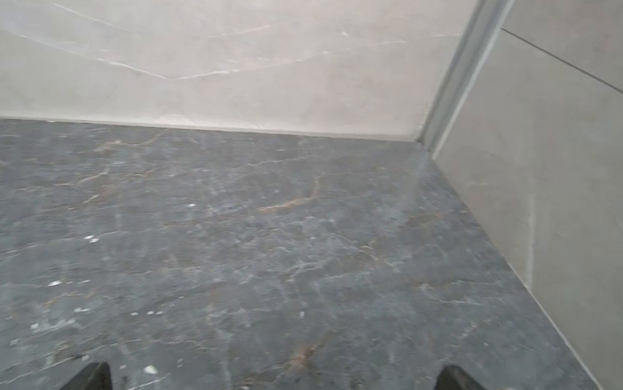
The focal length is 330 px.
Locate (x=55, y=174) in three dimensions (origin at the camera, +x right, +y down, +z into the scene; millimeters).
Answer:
(-312, -24, 371)

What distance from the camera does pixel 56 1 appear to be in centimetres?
38.7

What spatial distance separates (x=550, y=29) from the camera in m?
0.439

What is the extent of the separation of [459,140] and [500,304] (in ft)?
0.939

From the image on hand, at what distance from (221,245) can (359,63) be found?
34.6 cm

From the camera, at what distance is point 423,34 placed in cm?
52.1

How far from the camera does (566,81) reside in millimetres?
421

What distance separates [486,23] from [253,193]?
1.346 feet

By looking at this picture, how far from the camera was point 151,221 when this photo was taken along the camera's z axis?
35.1 centimetres

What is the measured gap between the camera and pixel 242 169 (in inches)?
17.63

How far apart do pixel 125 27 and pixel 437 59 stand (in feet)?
1.537

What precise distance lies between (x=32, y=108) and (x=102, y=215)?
26.5 centimetres

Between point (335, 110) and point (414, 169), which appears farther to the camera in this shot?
point (335, 110)

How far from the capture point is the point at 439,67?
0.563 metres

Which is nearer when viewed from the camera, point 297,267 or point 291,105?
point 297,267

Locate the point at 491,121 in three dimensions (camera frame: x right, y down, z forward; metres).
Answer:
(0.262, -0.102, 0.522)

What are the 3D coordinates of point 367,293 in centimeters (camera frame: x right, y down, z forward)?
(5.4, 9.4, 34.7)

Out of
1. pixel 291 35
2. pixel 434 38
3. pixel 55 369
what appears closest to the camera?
pixel 55 369

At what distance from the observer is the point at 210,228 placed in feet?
1.190

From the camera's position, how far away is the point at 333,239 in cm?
38.9

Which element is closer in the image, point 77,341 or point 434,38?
point 77,341

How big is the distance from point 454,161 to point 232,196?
1.274 feet

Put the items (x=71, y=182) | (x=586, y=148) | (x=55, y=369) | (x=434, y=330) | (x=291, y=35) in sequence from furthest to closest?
1. (x=291, y=35)
2. (x=586, y=148)
3. (x=71, y=182)
4. (x=434, y=330)
5. (x=55, y=369)
